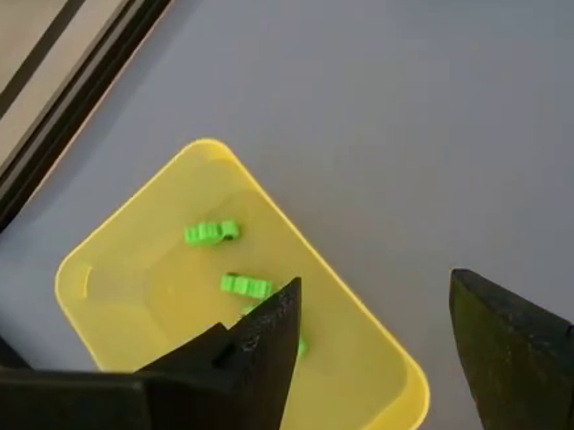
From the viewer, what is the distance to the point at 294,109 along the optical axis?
308 mm

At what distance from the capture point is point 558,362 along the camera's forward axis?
2.27 inches

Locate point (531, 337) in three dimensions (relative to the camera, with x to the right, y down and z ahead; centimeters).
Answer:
(3.9, 2.0, 6.5)

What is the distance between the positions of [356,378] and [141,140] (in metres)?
0.236

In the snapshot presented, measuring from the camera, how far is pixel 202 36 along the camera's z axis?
34.5cm

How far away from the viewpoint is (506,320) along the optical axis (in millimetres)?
72

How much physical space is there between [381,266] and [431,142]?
0.290 feet

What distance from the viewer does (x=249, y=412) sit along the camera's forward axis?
0.219 ft

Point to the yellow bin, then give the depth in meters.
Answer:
[127, 261], 0.287 meters

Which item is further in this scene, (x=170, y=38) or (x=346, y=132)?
(x=170, y=38)

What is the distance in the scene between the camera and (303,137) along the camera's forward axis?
302mm

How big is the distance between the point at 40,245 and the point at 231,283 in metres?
0.170

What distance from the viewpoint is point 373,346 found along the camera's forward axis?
0.256 metres

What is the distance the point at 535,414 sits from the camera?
0.209 feet

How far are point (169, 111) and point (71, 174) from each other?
0.093 metres

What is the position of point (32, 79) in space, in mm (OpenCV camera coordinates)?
(-871, -466, 1540)

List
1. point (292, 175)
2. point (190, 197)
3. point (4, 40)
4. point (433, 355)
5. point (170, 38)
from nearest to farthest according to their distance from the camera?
1. point (433, 355)
2. point (190, 197)
3. point (292, 175)
4. point (170, 38)
5. point (4, 40)

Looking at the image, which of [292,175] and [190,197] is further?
[292,175]
